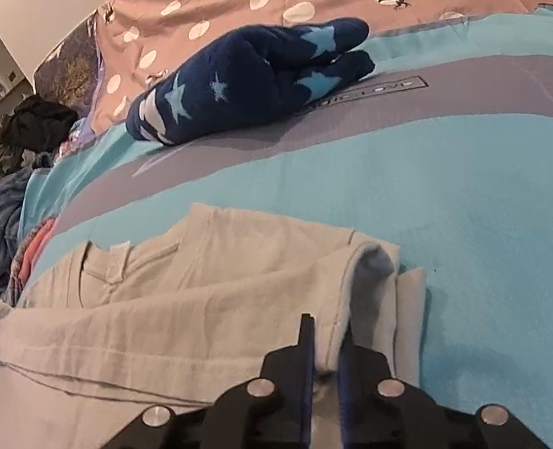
Check the photo: how much farther is the point at x=429, y=15 than the point at x=433, y=111 in millimeters? Leave out the unit.
272
How far is the point at x=538, y=308 from where the picture was taken in millimeters? Leave out the unit.
113
What's the camera's distance to the point at x=482, y=258 in millimeters? Leave out the unit.
140
So how far away from us is the point at x=524, y=165 in this picture in millimeters? Leave out the unit.
163
How far off is the point at x=429, y=15 from the point at x=524, y=165 in millimeters? Leave out the unit.
509
